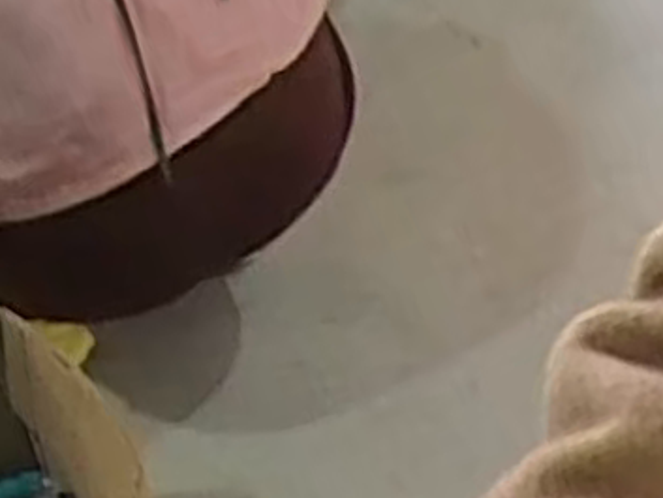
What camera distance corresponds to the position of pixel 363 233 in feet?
5.13

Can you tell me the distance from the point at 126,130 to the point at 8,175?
0.10m

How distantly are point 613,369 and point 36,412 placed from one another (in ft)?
2.71

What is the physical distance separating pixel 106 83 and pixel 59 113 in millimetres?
45

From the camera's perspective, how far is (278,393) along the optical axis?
1376 millimetres

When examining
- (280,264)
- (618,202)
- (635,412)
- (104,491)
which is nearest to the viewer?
(635,412)

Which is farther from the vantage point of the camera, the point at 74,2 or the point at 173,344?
the point at 173,344

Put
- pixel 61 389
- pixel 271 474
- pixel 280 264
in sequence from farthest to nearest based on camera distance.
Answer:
pixel 280 264
pixel 271 474
pixel 61 389

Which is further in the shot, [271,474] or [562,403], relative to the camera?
[271,474]

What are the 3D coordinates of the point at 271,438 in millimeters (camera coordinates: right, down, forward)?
(-59, 188, 1323)

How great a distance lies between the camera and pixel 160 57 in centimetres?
106.2

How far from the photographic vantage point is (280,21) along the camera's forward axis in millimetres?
1150

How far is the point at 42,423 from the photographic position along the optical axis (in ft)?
3.55

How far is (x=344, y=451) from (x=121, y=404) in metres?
0.23

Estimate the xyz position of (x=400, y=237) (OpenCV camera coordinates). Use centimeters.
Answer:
(8.0, -1.3, 157.3)

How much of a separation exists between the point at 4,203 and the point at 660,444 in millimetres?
856

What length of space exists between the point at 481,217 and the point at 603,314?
4.232 feet

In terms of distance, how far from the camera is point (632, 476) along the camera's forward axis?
0.978 feet

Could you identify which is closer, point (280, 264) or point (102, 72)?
point (102, 72)

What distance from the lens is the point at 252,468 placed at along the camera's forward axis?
1.31m

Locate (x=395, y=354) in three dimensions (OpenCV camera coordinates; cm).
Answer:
(6.7, 11.1, 143.1)

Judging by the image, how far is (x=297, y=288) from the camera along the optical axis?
1497mm

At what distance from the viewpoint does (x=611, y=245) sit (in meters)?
1.59
